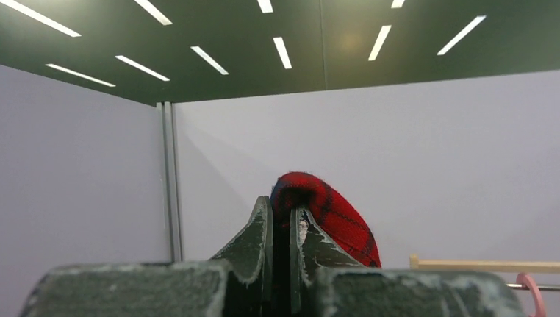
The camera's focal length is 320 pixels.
- Need depth of point 447,173 from the camera.
A. 26.5 in
B. 10.9 in
C. 17.0 in
- A
- Is the red plaid skirt at 330,216 more remote from the camera than point 85,165?
A. Yes
B. No
- B
- Estimate the camera's range to point 234,163.
A. 55.8 in
B. 29.4 in
C. 8.2 in
D. 15.5 in
- B
- If I drew a straight line from point 85,165 to the red plaid skirt at 330,216, how long would it be?
A. 11.9 in
B. 22.1 in
- B
- how far away is point 264,202 from the camera in this shot
A. 7.5 in
B. 5.0 in
C. 11.2 in
D. 3.3 in
- B
- Tell me the distance between point 220,223 and point 447,173.
A. 35.4 in
B. 12.1 in
C. 60.4 in
D. 20.7 in
- D
- How far off is point 237,230 from whoever took this picture?
A. 14.8 in
B. 29.6 in
- B
